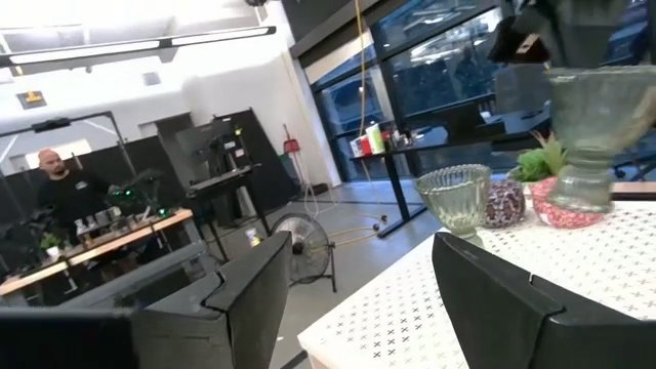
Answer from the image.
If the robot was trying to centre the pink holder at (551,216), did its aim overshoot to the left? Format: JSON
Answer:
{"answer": "yes"}
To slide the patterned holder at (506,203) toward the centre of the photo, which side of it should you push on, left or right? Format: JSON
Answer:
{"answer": "right"}
